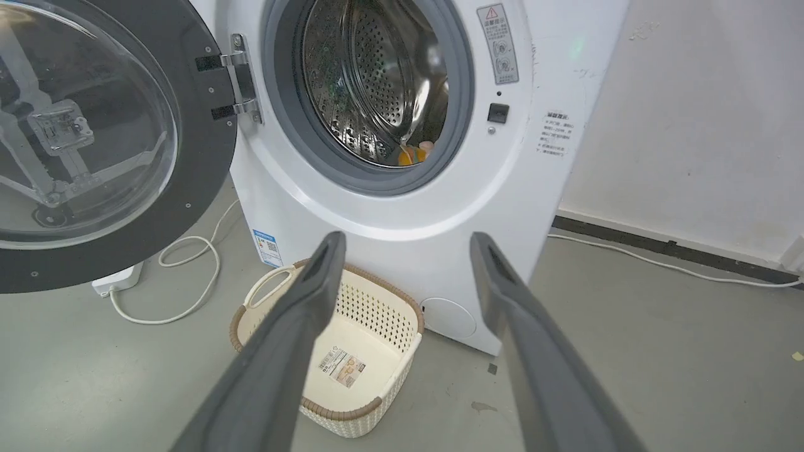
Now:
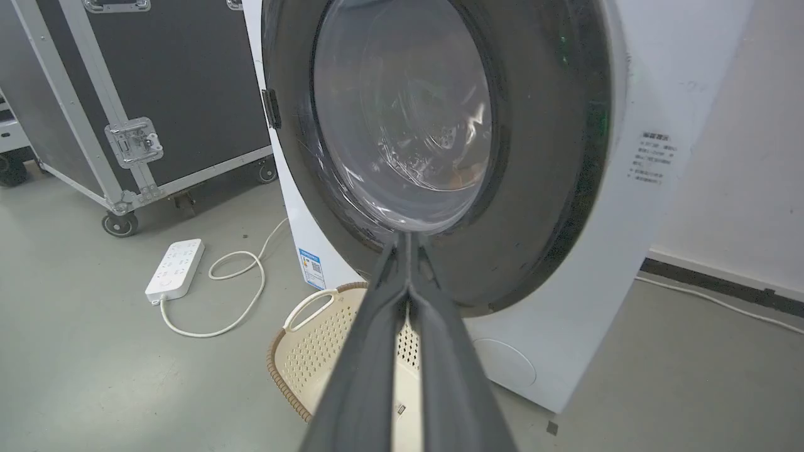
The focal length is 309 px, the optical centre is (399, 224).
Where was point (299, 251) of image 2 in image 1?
[253, 232]
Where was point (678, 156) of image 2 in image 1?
[575, 132]
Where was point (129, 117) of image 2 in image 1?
[53, 99]
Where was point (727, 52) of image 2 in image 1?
[608, 45]
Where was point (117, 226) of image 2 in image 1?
[50, 218]
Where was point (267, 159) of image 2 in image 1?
hidden
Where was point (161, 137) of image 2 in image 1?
[90, 119]
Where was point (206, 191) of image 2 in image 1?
hidden
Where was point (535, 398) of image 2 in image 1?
[478, 346]
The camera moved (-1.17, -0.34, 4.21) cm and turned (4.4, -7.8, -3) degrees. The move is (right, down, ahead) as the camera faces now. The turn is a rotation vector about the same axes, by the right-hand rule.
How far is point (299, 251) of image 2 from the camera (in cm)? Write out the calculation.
In image 1: (253, 232)
Lens distortion: small
Corrected for the turn = (253, 232) rotated by (-4.4, 7.8, 3) degrees = (300, 249)
Disparity in y = 249 − 251 = -2 px, too small to triangulate
Estimated depth ≈ 72.4 cm
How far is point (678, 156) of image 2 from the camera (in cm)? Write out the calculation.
In image 1: (575, 132)
Lens distortion: too large to triangulate
Estimated depth ≈ 26.5 cm
